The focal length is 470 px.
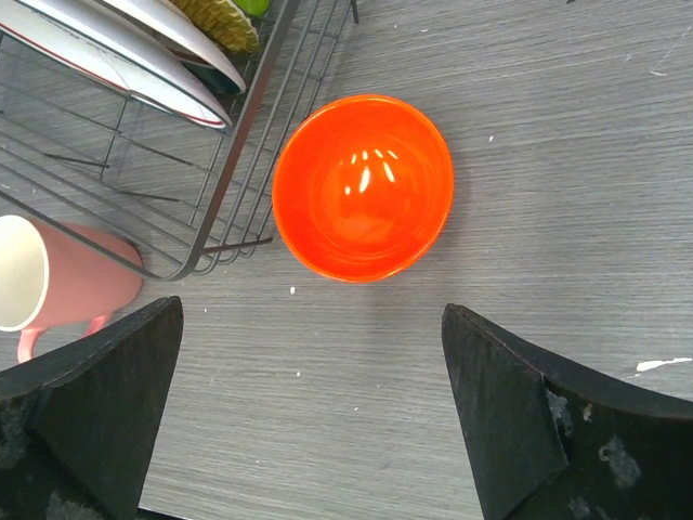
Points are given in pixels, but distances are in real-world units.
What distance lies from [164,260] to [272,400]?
0.498 feet

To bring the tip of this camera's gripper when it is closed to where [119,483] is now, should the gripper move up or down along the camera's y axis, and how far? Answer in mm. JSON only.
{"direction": "down", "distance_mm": 33}

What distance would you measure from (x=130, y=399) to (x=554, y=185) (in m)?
0.272

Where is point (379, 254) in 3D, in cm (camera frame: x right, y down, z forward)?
(2.0, -0.4, 28.6)

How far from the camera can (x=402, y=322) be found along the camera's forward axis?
324 millimetres

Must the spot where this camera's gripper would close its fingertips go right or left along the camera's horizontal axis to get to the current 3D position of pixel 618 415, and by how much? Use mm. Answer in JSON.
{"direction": "right", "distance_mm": 50}

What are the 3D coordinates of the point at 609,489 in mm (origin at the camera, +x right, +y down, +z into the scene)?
(37, 32, 68)

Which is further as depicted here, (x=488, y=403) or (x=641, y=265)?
(x=641, y=265)

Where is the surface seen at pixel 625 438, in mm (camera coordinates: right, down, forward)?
(37, 24, 64)

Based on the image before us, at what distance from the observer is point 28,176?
45.7 cm

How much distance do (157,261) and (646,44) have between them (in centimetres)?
38.0

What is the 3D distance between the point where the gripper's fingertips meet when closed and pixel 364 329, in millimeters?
188

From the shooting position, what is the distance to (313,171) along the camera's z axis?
11.98 inches

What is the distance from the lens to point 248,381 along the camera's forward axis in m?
0.362

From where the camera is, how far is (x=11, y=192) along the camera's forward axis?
0.465 metres

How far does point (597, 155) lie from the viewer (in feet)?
0.950

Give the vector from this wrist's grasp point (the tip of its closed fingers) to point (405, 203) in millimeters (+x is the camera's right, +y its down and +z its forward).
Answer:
(49, -53, 146)

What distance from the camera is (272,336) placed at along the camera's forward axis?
357 mm

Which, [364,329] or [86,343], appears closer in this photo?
[86,343]

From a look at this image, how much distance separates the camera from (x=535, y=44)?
0.996 feet

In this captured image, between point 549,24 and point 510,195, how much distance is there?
110mm

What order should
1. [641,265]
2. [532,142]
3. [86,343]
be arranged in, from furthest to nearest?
[532,142] → [641,265] → [86,343]

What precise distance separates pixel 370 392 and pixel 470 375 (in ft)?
0.707

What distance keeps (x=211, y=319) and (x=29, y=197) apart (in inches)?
9.95

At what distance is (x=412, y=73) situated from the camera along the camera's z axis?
33.0cm

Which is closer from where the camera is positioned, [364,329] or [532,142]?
[532,142]

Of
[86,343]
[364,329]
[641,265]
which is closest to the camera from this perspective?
[86,343]
